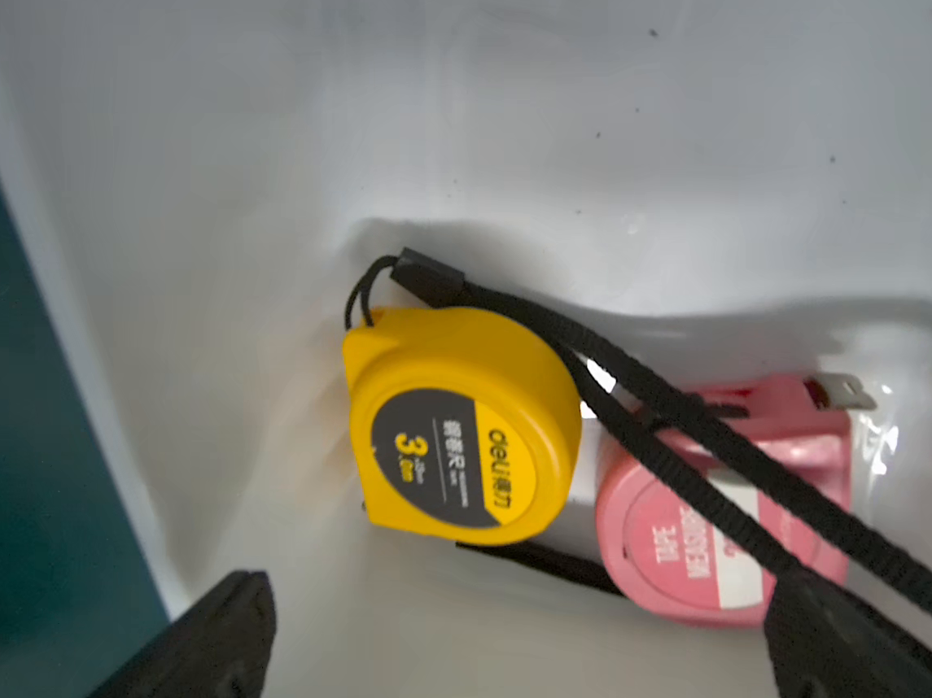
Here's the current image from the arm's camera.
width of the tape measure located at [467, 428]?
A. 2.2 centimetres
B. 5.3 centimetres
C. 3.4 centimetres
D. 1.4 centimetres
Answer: B
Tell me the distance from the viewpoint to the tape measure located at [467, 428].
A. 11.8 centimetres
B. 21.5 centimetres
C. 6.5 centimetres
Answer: A
